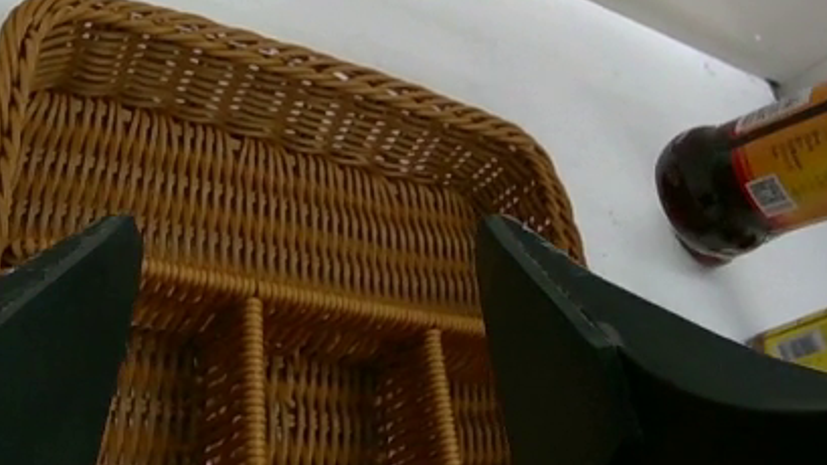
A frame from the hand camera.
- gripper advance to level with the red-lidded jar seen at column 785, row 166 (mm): 122
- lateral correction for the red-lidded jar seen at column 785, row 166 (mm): 198 right
